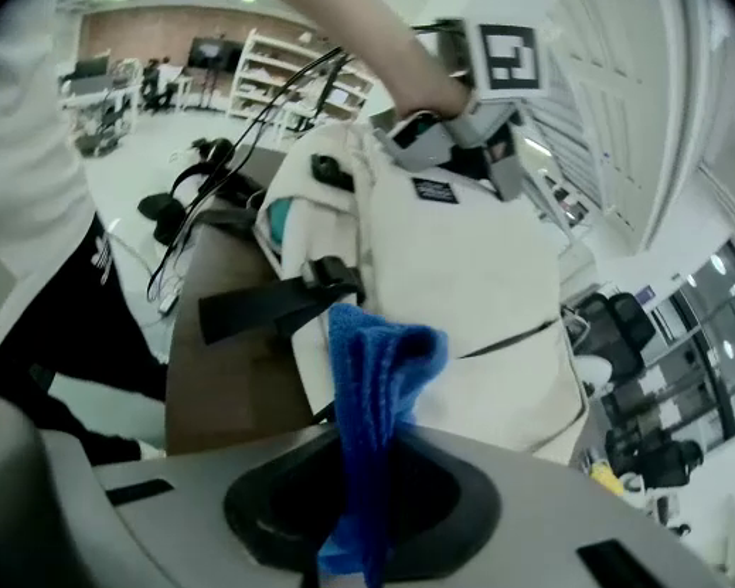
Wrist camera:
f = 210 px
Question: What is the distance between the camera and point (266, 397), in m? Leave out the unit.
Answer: 0.128

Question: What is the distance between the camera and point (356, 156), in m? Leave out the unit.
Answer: 0.230

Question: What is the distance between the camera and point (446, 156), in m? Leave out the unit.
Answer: 0.179

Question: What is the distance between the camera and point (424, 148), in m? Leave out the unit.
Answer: 0.171

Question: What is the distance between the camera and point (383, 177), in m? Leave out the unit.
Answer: 0.176

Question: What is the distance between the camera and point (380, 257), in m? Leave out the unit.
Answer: 0.156

